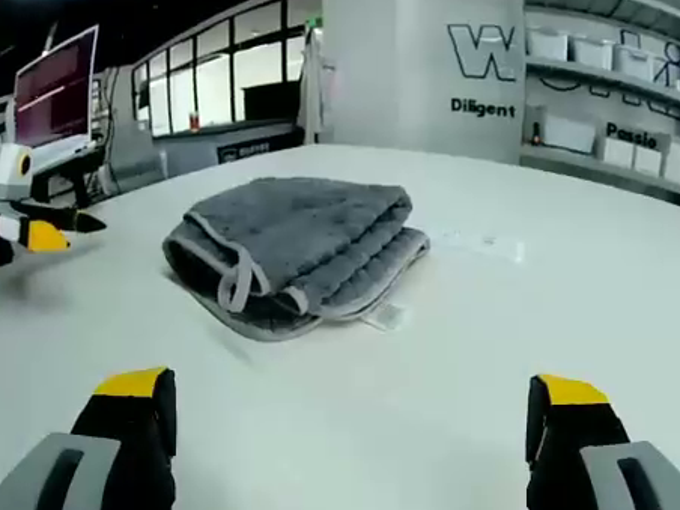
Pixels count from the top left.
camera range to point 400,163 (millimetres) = 770
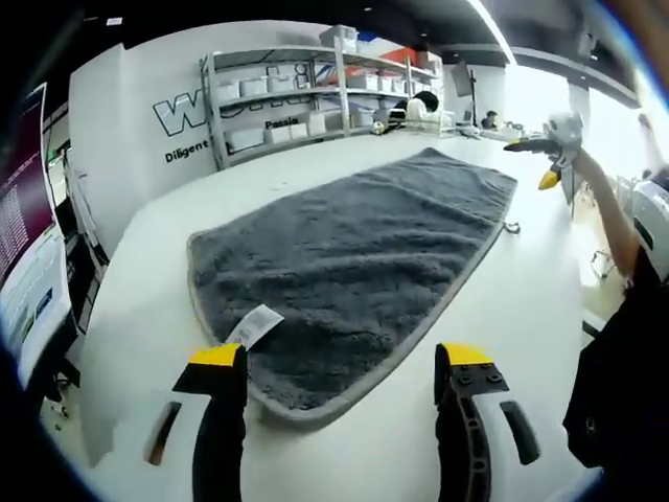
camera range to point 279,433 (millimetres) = 95
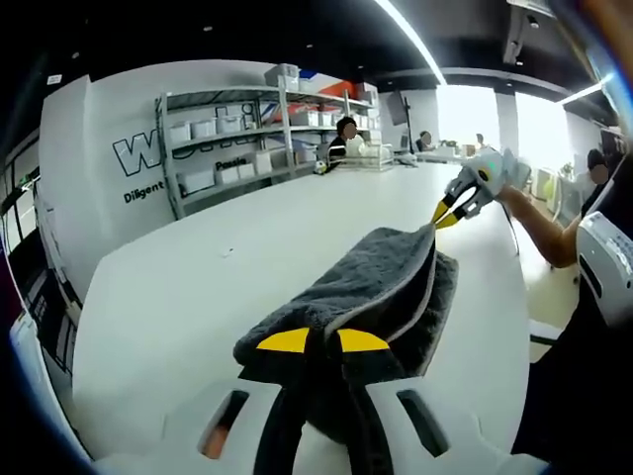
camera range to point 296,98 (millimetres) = 2855
